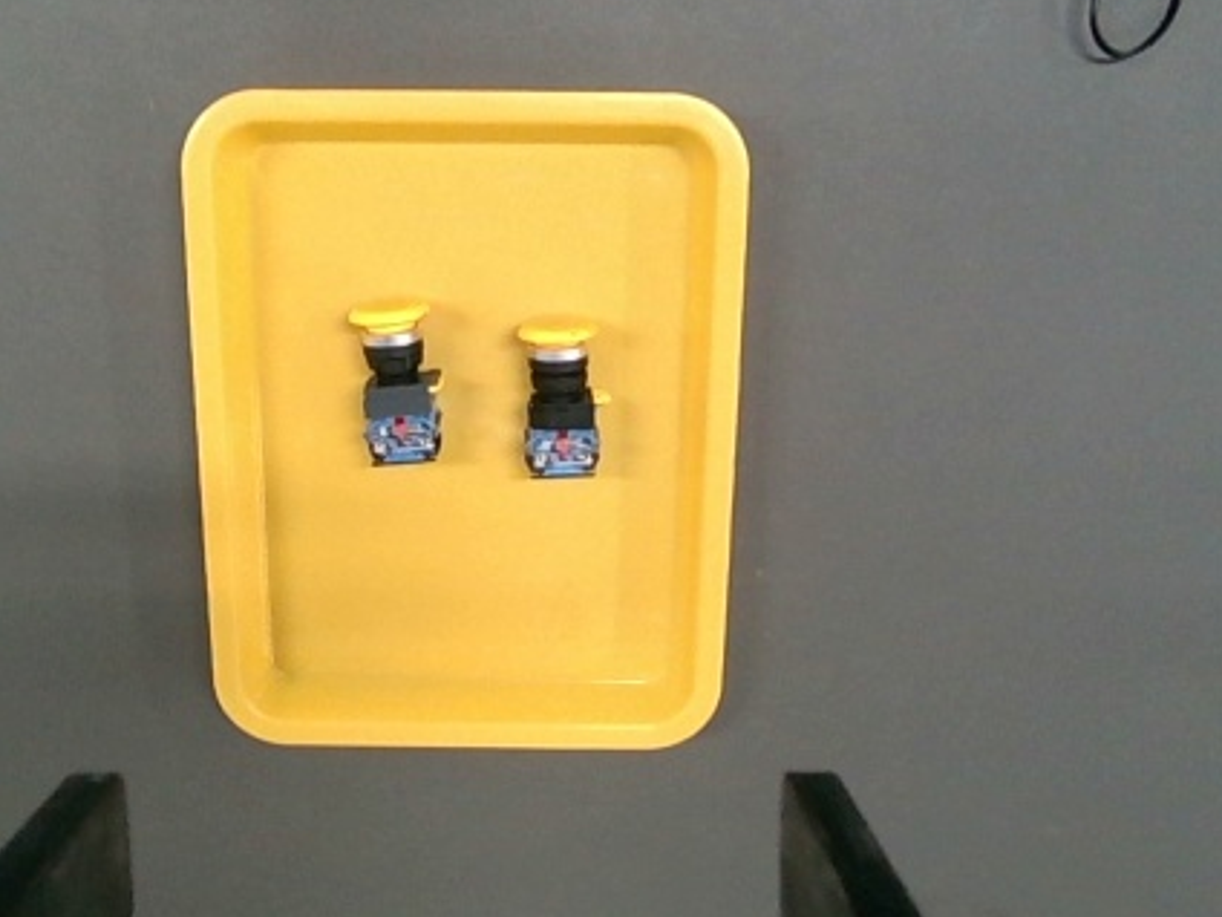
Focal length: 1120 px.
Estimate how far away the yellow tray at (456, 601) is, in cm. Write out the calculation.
True span ≈ 33.1 cm
Edge pixels: (458, 745), (465, 94)
Span in the image = √((465 - 458)² + (745 - 94)²) = 651 px
Depth = focal length × true span / span in the image = 1120 × 33.1 / 651 = 56.9 cm
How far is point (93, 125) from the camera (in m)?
0.548
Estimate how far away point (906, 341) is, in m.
0.562
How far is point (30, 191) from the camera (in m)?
0.556
